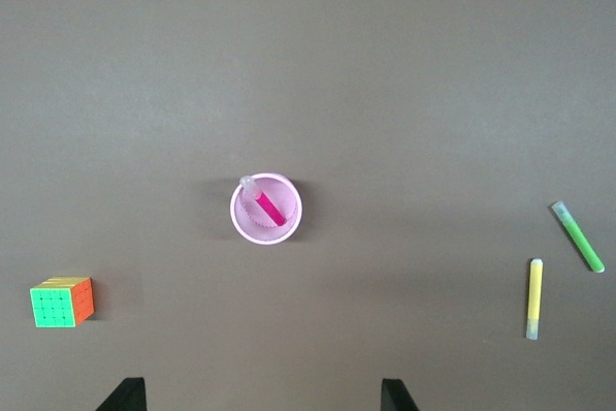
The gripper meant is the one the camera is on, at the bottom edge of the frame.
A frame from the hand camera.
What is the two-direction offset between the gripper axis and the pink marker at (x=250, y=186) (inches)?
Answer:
It's 1.5 in left and 4.5 in up in the gripper's frame.
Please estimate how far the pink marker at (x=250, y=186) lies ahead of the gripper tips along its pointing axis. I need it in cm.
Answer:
The pink marker at (x=250, y=186) is 34.0 cm ahead.
